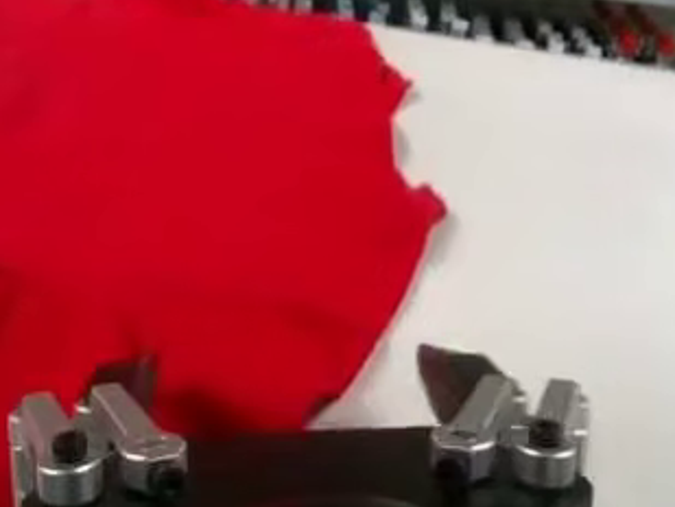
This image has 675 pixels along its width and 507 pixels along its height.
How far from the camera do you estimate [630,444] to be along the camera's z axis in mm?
269

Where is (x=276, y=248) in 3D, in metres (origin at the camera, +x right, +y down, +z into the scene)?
(-0.029, -0.003, 0.340)

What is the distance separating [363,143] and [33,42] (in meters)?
0.254

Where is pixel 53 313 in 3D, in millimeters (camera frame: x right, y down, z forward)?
(-112, 24, 280)

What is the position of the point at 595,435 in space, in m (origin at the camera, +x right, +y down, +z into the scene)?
(0.095, 0.067, 0.271)

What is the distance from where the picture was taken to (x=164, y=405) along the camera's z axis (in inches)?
10.16

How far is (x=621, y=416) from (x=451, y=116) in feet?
0.897

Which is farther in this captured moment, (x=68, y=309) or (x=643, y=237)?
(x=643, y=237)

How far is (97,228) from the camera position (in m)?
0.333

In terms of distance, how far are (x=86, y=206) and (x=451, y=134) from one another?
0.242m

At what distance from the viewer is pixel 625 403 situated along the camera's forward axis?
28.8 centimetres

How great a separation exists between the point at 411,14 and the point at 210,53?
0.988 m

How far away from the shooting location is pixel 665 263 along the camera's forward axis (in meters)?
0.379

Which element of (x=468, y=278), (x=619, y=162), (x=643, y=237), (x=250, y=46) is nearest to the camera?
(x=468, y=278)

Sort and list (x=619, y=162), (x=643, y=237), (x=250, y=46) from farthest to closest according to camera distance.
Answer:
(x=250, y=46) > (x=619, y=162) > (x=643, y=237)

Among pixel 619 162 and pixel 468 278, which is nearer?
pixel 468 278

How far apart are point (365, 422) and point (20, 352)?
0.425 ft

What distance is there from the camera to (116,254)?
0.320 metres

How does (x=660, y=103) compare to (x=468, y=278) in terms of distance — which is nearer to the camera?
(x=468, y=278)

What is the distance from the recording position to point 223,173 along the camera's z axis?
0.391 meters

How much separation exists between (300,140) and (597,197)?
0.178 metres

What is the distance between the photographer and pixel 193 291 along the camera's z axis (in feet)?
1.002

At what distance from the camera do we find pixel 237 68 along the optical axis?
0.516m
